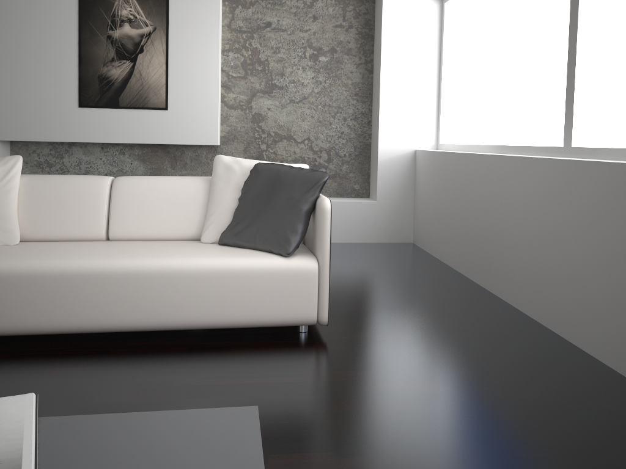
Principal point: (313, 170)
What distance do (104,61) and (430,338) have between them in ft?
11.7

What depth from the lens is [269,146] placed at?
510 centimetres

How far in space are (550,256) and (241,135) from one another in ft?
10.1

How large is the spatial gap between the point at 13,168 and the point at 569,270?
2.88 meters

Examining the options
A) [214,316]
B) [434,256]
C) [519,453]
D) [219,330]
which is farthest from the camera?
[434,256]

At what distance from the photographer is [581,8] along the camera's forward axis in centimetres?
289

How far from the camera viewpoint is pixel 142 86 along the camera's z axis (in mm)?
4653

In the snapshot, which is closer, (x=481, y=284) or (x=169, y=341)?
(x=169, y=341)

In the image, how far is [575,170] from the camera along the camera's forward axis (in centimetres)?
255

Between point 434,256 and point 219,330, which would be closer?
point 219,330

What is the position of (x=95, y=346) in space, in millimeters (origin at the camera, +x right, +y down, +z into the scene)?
(-963, 781, 2378)

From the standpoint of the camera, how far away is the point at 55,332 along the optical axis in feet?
7.69

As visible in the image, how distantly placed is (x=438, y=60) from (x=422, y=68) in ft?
0.54

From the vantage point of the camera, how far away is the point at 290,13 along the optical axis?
5.05 meters

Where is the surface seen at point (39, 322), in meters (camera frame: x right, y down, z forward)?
(-1.18, 0.66, 2.32)

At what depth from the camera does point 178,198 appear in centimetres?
299

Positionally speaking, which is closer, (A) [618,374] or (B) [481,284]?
(A) [618,374]

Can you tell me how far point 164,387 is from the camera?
200cm

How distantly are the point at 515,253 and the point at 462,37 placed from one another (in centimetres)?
254

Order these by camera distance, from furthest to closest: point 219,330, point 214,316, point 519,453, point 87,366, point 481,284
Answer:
point 481,284 → point 219,330 → point 214,316 → point 87,366 → point 519,453

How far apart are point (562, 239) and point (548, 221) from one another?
144mm

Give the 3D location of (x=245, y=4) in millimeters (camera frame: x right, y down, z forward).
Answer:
(-627, -1537, 4997)

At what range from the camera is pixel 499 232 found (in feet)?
10.8
